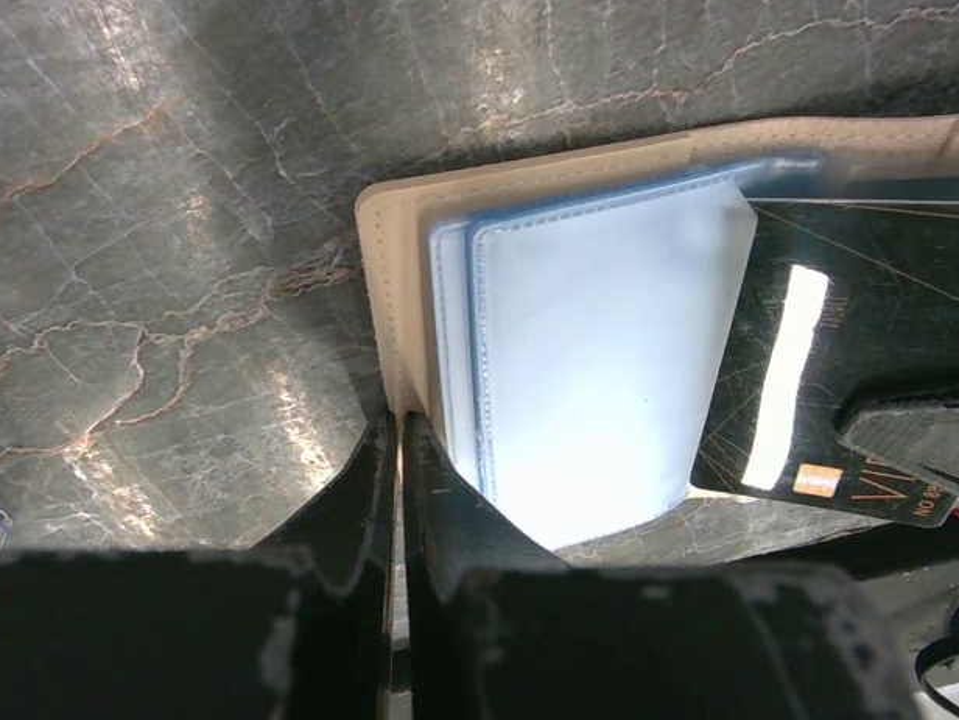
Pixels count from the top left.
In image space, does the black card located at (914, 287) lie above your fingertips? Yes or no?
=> Yes
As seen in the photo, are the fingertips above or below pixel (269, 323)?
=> Below
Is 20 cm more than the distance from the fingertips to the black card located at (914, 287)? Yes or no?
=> Yes
